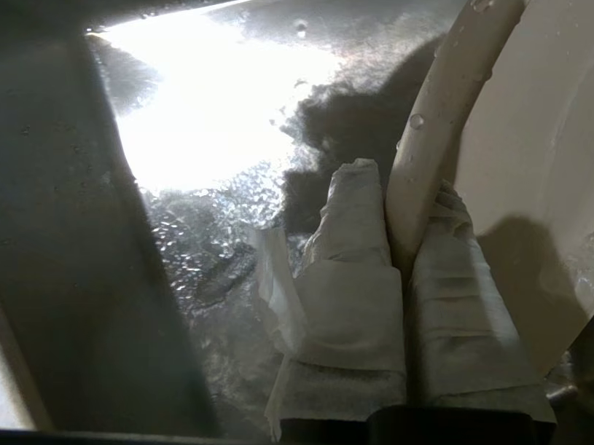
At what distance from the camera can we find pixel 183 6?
1.225 feet

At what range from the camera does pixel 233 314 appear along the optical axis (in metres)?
0.427

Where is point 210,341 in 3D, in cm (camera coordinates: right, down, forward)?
(-7.4, 10.5, 42.9)

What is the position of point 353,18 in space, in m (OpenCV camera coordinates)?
(0.049, -0.175, 0.394)

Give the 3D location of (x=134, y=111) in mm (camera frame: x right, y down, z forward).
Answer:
(-128, -89, 387)

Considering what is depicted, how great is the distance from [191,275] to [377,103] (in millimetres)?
222

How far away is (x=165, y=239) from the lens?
407mm

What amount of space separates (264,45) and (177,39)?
0.069 m

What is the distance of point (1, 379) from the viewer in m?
0.213

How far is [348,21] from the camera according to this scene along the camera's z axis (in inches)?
15.52

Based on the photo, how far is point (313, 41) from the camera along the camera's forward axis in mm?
394

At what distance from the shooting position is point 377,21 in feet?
1.301

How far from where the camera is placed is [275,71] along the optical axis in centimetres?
39.5

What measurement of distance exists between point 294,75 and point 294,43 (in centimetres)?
2.6

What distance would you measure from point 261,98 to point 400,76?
12.5 centimetres

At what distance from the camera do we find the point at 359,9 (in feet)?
1.289

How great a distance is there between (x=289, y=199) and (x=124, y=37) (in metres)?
0.182
